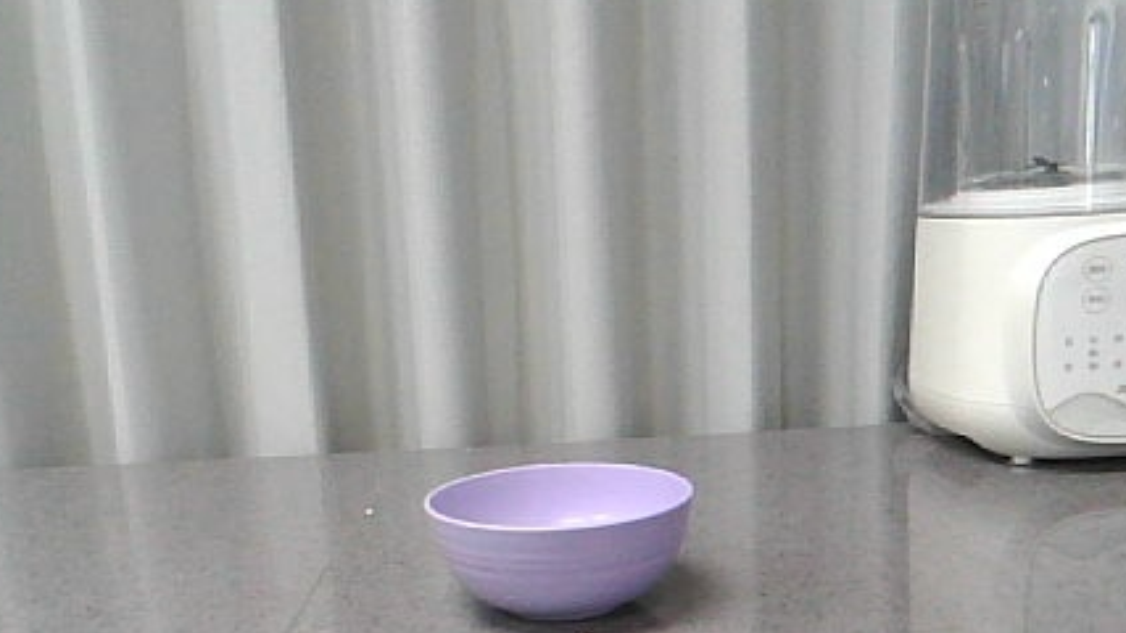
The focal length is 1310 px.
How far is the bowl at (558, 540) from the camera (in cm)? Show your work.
True size ≈ 11.3 cm
Endpoints: (439, 540), (681, 540)
Apparent size = 681 − 439 = 242 px
Depth = focal length × true size ÷ apparent size = 1310 × 11.3 ÷ 242 = 61.2 cm
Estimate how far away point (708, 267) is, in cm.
103.6
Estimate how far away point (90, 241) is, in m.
1.04
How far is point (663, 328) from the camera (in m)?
1.06
